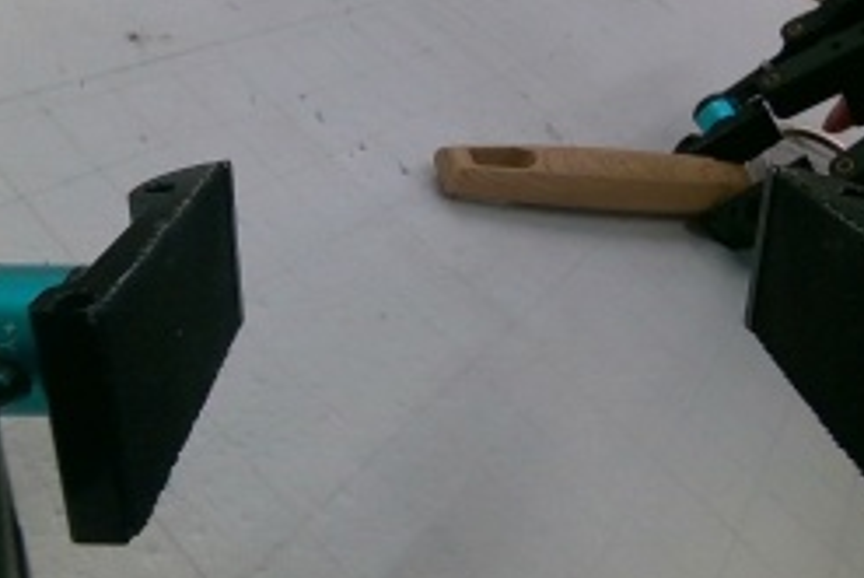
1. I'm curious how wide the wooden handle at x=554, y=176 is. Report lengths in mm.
19
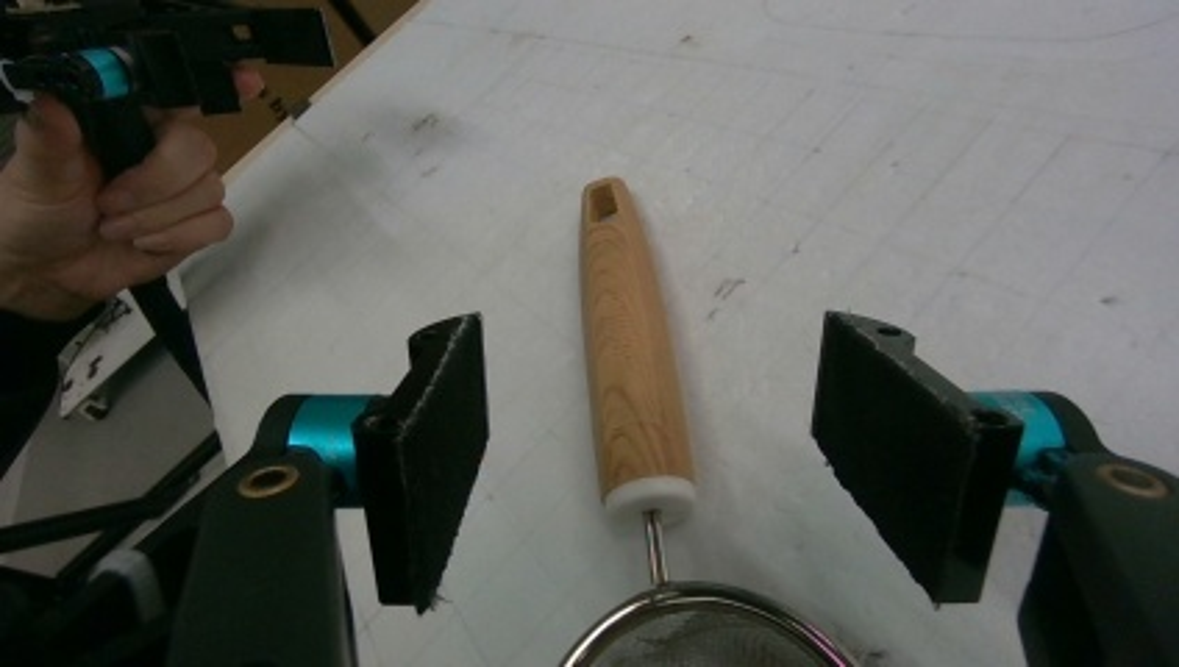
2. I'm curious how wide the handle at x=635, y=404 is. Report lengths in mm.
22
